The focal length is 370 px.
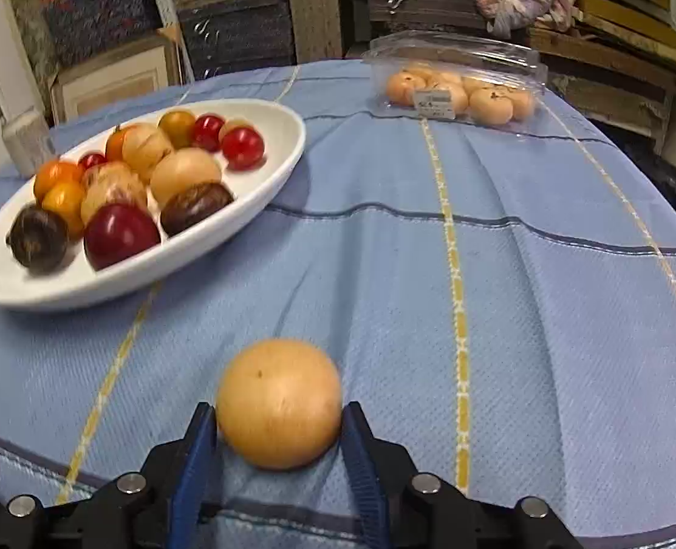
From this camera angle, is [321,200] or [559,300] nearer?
[559,300]

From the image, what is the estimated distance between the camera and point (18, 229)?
0.548 feet

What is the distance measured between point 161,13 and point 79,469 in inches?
57.81

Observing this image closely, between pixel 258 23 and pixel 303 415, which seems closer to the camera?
pixel 303 415

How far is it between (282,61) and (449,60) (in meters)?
1.041

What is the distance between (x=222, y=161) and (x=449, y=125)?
0.668ft

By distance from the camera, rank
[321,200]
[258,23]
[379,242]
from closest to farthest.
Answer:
[379,242] → [321,200] → [258,23]

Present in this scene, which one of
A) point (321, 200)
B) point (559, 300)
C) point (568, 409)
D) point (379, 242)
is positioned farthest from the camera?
point (321, 200)

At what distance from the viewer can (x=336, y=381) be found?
116 millimetres

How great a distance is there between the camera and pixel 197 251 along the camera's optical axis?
16.4 cm

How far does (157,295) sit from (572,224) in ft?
0.820

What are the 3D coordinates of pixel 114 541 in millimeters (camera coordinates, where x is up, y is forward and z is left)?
(-49, 47, 40)

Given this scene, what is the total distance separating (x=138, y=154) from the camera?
230 millimetres

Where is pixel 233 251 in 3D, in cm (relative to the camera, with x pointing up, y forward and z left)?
(1.3, 19.7, 5.6)

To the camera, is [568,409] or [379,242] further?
[379,242]

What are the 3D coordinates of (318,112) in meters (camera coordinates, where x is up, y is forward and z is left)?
(0.164, 0.351, 0.014)

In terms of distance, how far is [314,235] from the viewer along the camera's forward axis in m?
0.202

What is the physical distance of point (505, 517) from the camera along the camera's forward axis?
2.66 inches

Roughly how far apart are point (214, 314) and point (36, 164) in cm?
41.7

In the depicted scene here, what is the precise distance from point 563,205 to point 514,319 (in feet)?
0.394

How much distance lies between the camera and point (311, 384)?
0.351ft

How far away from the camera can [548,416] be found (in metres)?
0.120

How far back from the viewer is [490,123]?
31.3cm
